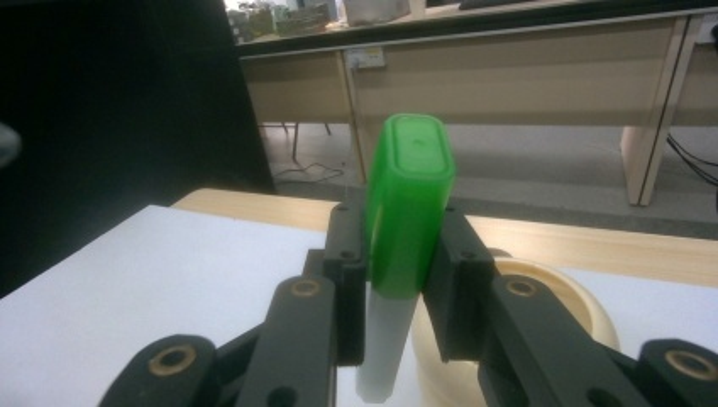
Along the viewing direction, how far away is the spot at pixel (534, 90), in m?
Somewhere near 1.399 meters.
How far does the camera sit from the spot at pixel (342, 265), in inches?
It's 3.0 inches away.
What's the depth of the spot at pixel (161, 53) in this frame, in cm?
Its depth is about 115.0 centimeters.
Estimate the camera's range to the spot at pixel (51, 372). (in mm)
I'd say 343 millimeters.
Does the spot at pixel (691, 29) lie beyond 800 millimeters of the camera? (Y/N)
Y
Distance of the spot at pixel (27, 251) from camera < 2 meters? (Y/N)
Y
